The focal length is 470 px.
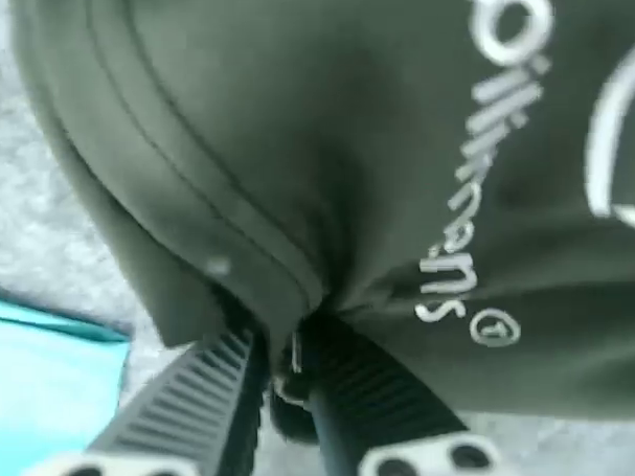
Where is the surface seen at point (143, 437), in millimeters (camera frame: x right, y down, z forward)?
(-30, 34, 81)

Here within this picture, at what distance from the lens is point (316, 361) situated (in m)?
0.107

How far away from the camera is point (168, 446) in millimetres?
79

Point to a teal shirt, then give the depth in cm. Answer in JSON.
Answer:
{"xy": [37, 376], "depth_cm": 15.6}

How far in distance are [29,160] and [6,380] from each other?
0.265ft

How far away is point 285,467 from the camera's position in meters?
0.197

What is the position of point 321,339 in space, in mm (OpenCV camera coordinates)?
(1, 25, 115)

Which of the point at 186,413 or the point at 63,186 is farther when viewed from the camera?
the point at 63,186

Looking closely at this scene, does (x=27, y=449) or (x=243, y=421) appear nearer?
(x=243, y=421)

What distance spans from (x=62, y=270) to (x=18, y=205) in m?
0.023

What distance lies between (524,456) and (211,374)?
0.160 meters

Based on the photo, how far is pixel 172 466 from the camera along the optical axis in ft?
0.236

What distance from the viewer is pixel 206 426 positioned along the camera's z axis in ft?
0.276

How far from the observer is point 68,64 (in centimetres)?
10.2

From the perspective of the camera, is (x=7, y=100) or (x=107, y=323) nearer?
(x=7, y=100)

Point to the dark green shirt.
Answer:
(299, 139)

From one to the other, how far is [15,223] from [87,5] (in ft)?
0.223

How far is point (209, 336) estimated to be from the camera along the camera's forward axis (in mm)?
110

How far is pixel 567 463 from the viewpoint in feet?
0.661
